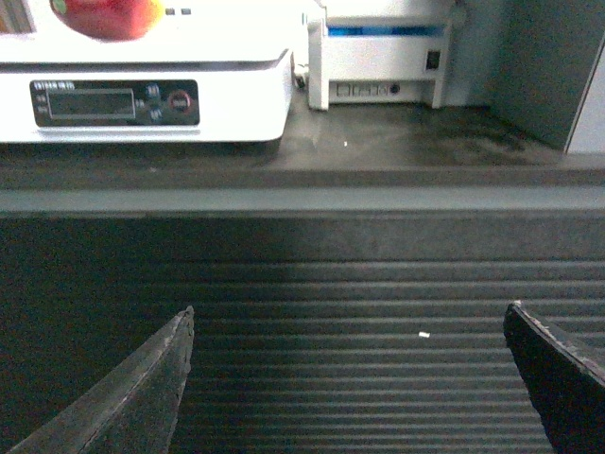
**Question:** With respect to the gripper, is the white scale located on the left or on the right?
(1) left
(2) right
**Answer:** 1

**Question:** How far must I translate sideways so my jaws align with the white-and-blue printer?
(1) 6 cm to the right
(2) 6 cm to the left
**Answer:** 1

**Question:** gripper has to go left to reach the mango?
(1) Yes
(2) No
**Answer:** 1

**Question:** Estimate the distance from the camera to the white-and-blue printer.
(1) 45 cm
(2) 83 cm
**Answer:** 1

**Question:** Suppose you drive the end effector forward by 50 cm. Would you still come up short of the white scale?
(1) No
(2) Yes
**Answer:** 1

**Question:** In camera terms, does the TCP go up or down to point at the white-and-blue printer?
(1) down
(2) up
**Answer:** 2

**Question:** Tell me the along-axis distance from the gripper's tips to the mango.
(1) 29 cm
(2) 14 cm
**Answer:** 1

